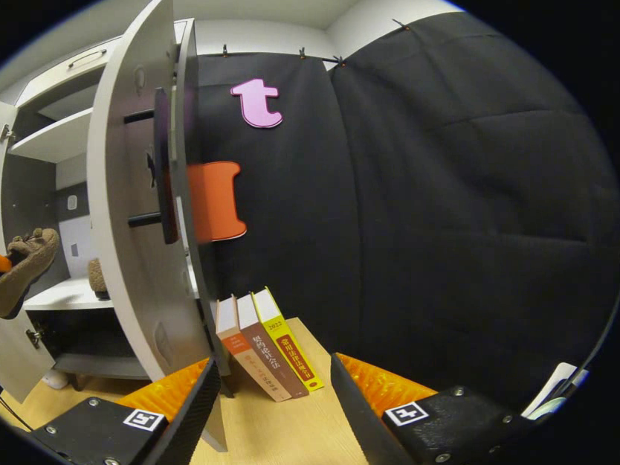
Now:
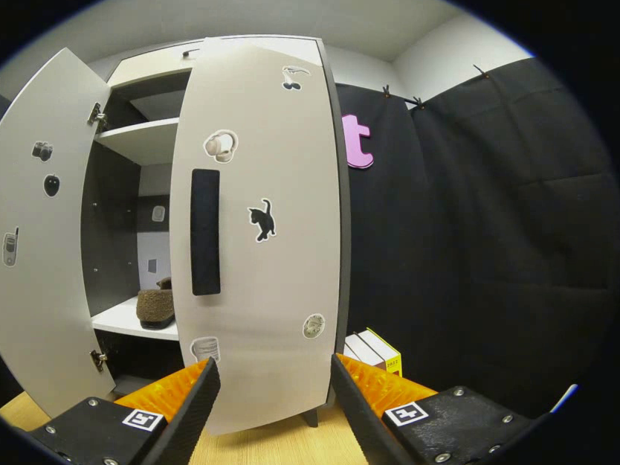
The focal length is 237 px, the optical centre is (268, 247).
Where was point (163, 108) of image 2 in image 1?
[69, 108]
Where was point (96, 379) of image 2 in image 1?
[36, 357]
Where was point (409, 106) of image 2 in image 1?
[329, 65]
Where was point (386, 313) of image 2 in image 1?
[314, 272]
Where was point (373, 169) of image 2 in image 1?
[282, 126]
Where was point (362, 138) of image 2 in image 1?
[269, 98]
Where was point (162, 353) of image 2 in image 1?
[91, 329]
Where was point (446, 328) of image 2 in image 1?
[387, 284]
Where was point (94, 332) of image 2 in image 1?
[26, 313]
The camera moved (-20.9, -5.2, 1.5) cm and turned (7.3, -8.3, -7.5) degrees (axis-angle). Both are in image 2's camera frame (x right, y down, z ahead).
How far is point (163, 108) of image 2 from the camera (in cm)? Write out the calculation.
Match in image 1: (69, 108)
Lens distortion: too large to triangulate
Estimated depth ≈ 56.5 cm
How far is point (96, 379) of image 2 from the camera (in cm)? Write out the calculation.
Match in image 1: (36, 357)
Lens distortion: too large to triangulate
Estimated depth ≈ 34.7 cm
